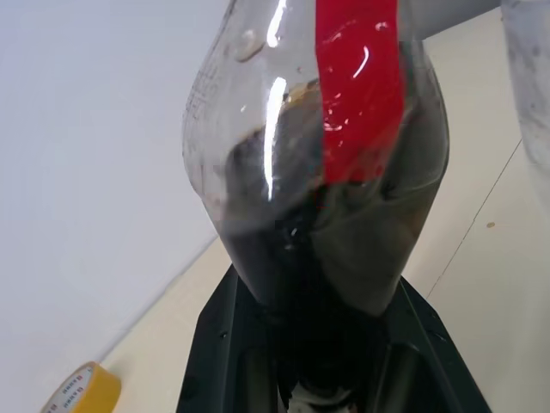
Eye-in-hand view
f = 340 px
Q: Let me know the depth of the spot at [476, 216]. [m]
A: The spot at [476, 216] sits about 0.263 m away.
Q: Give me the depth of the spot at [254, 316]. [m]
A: Roughly 0.066 m from the viewpoint.
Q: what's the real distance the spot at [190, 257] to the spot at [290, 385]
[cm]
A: ~49.4 cm
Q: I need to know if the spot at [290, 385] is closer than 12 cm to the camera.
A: yes
